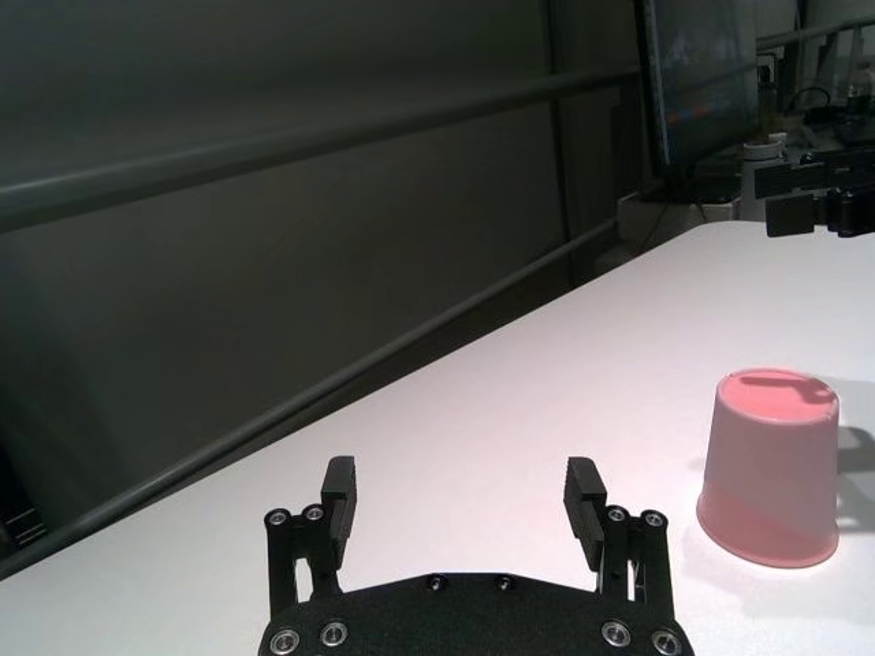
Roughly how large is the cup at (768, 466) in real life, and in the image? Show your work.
Physical size ≈ 9.9 cm
Edges: (767, 565), (769, 369)
Apparent size = √((769 - 767)² + (565 - 369)²) = 196 px
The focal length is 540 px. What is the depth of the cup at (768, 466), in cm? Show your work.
Distance from the camera = focal length × physical size / apparent size = 540 × 9.9 / 196 = 27.3 cm
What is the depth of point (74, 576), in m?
0.35
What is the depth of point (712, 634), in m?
0.24
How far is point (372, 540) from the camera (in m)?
0.33
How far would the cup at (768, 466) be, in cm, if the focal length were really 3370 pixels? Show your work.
Distance from the camera = focal length × physical size / apparent size = 3370 × 9.9 / 196 = 170.2 cm
